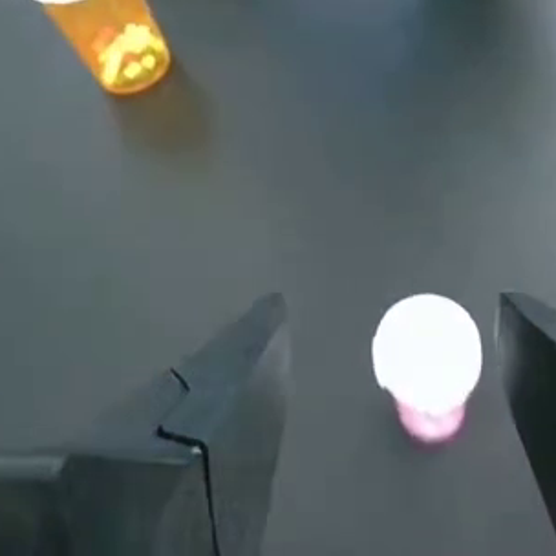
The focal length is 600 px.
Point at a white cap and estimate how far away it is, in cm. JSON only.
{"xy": [423, 361], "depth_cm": 14.7}
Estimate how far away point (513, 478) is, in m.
0.19
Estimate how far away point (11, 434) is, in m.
0.22
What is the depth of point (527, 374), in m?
0.09
